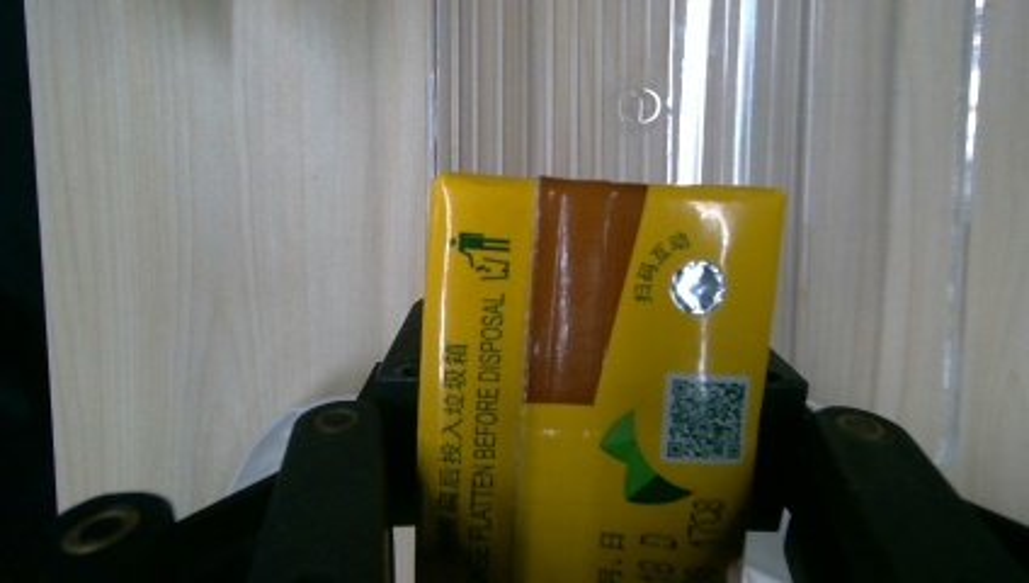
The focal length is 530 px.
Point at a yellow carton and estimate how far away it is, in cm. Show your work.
Location: (603, 285)
Endpoints: (423, 375), (762, 391)
Apparent span = sqrt((762 - 423)^2 + (391 - 375)^2) = 339 px
True span ≈ 4.5 cm
Depth = focal length * true span / apparent span = 530 * 4.5 / 339 = 7.0 cm
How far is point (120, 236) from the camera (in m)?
0.214
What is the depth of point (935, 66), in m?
0.217
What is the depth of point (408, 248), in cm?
21.6
